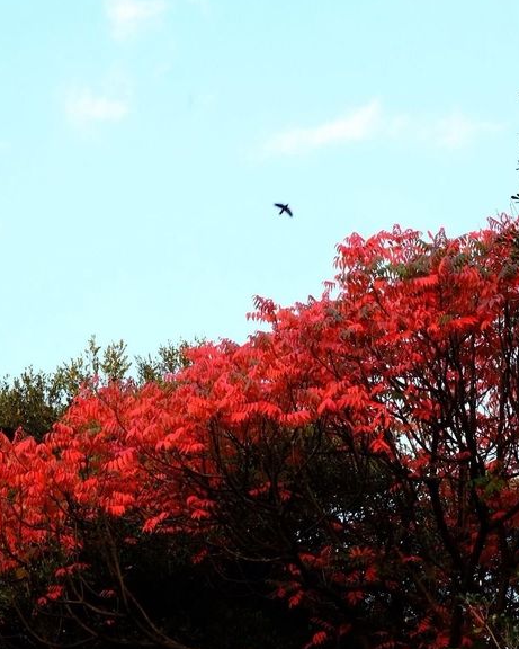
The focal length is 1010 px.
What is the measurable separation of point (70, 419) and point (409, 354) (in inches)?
257

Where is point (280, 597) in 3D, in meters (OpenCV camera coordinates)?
(0.43, 5.51, 20.46)

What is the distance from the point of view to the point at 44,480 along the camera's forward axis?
16780 mm

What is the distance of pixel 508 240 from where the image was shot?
52.6 ft

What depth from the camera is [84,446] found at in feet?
57.4

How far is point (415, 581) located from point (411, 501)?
4.82 ft

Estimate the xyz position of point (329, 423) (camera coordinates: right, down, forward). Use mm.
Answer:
(1192, 1683, 17316)

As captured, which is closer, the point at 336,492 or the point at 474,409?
the point at 474,409

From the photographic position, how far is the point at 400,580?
1988 centimetres

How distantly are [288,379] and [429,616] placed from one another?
610 centimetres

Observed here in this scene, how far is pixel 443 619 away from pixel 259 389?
5734 millimetres

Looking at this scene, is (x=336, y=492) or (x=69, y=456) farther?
(x=336, y=492)

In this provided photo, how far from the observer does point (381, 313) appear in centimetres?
1601

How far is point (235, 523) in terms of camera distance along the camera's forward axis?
17984 millimetres

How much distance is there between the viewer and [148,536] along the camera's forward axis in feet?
65.6

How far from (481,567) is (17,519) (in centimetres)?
842

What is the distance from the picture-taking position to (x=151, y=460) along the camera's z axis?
16795mm

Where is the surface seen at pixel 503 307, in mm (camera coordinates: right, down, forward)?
(3863, -276, 16072)

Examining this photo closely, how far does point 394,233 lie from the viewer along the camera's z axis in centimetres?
1680

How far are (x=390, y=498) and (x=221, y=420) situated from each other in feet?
17.9

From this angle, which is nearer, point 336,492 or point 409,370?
point 409,370
